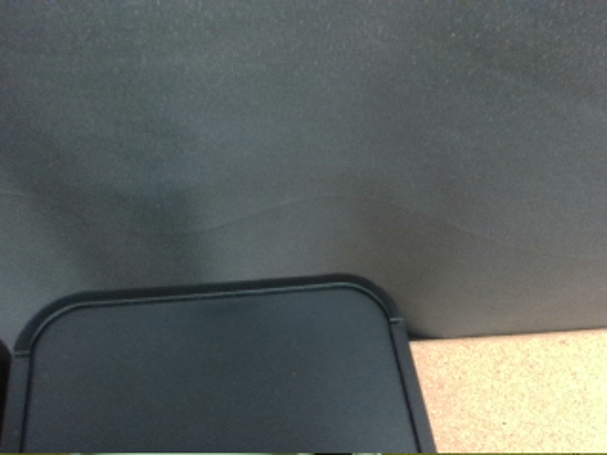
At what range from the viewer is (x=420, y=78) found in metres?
0.258

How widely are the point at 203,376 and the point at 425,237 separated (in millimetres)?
232

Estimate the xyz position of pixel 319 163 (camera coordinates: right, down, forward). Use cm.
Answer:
(0.4, -3.4, 30.9)

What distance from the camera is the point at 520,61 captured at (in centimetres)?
24.2

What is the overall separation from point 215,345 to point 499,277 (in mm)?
279

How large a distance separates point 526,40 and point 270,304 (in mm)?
147

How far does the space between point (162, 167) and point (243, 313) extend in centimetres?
12.5

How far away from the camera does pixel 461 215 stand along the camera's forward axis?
0.346 meters

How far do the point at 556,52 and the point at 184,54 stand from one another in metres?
0.148

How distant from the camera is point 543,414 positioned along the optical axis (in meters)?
0.497

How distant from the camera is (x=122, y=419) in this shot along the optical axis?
6.44 inches

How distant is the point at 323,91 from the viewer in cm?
26.2

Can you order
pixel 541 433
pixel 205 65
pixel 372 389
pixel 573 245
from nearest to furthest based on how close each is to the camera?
pixel 372 389, pixel 205 65, pixel 573 245, pixel 541 433

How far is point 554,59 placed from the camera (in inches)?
9.37

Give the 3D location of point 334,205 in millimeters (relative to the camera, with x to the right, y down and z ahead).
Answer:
(13, -13, 346)

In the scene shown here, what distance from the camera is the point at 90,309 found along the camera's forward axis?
0.180 meters

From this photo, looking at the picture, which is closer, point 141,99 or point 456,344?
point 141,99

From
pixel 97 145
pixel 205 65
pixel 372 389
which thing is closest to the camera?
pixel 372 389

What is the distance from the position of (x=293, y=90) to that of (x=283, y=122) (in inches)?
0.84

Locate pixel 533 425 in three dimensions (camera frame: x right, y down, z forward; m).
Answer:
(0.185, 0.166, 0.490)

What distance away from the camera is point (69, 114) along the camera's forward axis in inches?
9.82

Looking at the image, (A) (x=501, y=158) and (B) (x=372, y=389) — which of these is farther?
(A) (x=501, y=158)

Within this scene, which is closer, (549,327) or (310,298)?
(310,298)
